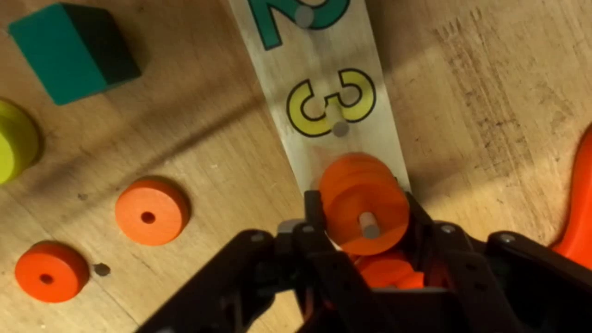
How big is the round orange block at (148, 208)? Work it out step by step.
Real span ≈ 3.6 cm
Endpoints: (127, 188), (176, 236)
Span in the image = √((176 − 127)² + (236 − 188)²) = 69 px
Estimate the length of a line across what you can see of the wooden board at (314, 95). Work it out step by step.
Real span ≈ 5.6 cm
Endpoints: (269, 107), (383, 79)
Span in the image = √((383 − 269)² + (107 − 79)²) = 117 px
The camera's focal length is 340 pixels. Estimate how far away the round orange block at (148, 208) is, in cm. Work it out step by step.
Depth = focal length × real span / span in the image = 340 × 3.6 / 69 = 17.7 cm
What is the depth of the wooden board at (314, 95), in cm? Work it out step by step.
Depth = focal length × real span / span in the image = 340 × 5.6 / 117 = 16.3 cm
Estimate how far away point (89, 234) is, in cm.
19.4
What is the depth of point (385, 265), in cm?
15.1
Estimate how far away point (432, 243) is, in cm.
12.2
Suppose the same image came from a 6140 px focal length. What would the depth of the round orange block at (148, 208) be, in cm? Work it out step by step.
Depth = focal length × real span / span in the image = 6140 × 3.6 / 69 = 320.3 cm
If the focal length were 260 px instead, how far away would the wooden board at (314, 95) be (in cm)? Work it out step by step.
Depth = focal length × real span / span in the image = 260 × 5.6 / 117 = 12.4 cm
